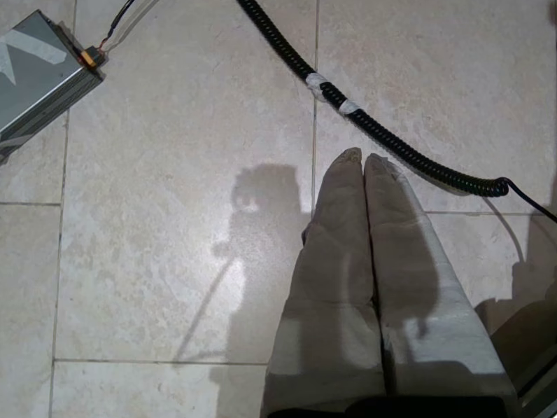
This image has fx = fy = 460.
Input: From this vantage point, how far off is the spot at pixel [3, 378]? Answer in mm. Format: JSON
Output: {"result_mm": 633}
Input: I want to know how far the spot at pixel [485, 136] is from the camera. Answer in mm. Format: JSON
Output: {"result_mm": 588}
Input: depth of the spot at pixel [343, 70]
Answer in mm. Format: JSON
Output: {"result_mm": 609}
Input: Looking at this photo, what's the depth of the spot at pixel [243, 120]? Answer in mm. Format: JSON
Output: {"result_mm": 618}
Input: Could you work out the distance between the spot at pixel [3, 378] and the spot at pixel [348, 33]? Answer in mm. Format: JSON
Output: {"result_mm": 644}
